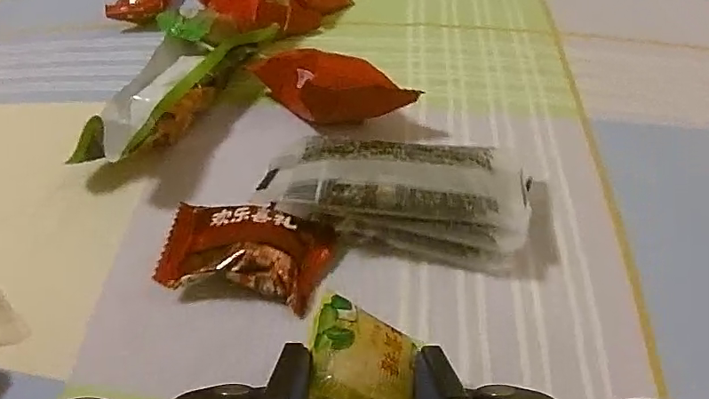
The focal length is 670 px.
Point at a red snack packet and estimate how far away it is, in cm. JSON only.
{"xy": [321, 86], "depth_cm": 25.2}
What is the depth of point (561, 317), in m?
0.195
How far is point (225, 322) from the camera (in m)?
0.198
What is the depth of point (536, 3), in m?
0.354
